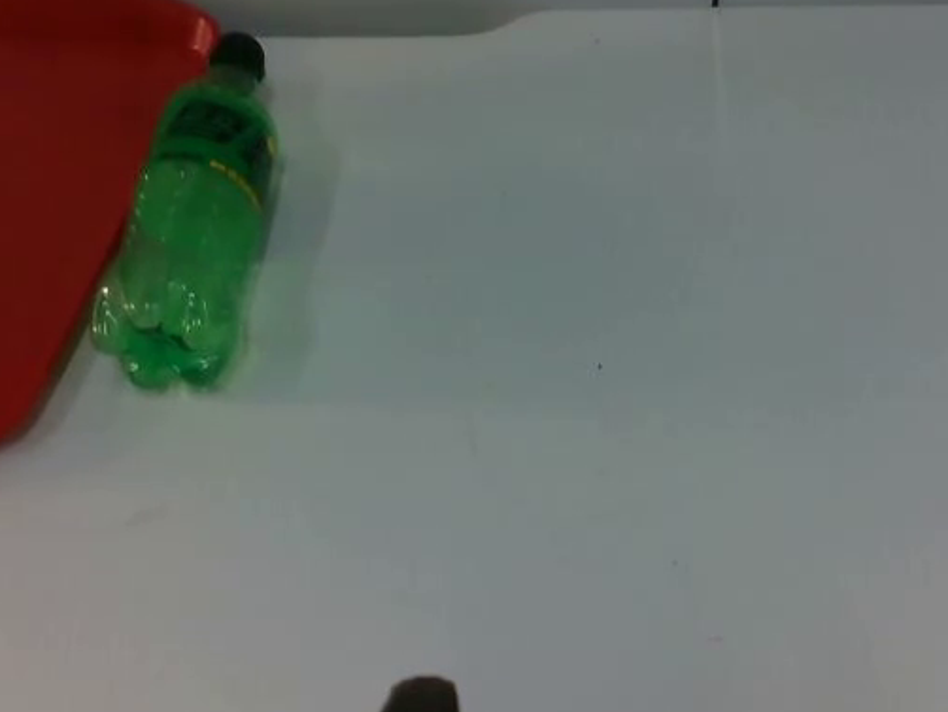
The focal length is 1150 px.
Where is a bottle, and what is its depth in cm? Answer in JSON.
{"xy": [174, 289], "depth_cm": 50.8}
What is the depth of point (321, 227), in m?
0.61
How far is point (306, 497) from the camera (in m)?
0.49
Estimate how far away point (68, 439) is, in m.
0.52
